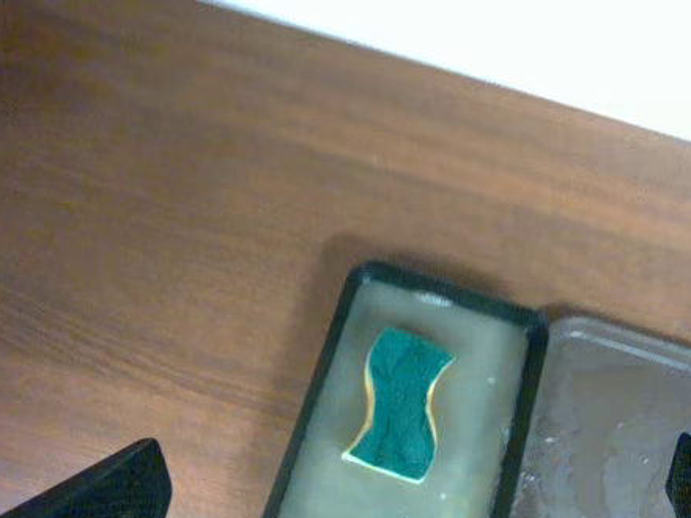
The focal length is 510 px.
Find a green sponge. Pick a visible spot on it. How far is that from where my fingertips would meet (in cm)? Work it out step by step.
Where the fingertips would meet: at (418, 465), depth ≈ 9.5 cm
Green sponge: at (392, 447), depth ≈ 41.9 cm
Forward = object depth - fingertip depth = 41.9 - 9.5 = 32.4 cm
Right of the fingertips ≈ -2.4 cm
Down from the fingertips ≈ 10.0 cm
Straight-line distance = √(forward² + right² + down²) = √(32.4² + (-2.4)² + 10.0²) = 34.0 cm
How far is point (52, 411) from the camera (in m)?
0.427
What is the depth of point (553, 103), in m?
0.596
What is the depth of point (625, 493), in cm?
45.8
